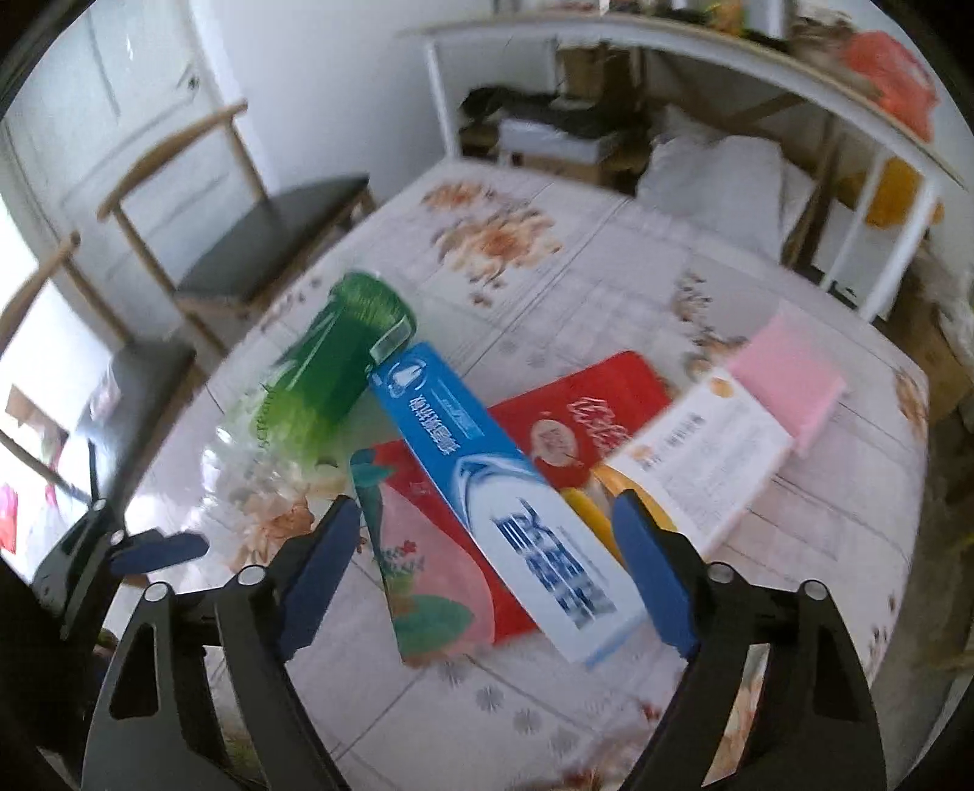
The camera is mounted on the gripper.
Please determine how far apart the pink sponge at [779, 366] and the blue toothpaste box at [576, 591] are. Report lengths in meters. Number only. 0.211
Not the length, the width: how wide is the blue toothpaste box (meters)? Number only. 0.044
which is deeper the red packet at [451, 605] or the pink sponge pink sponge
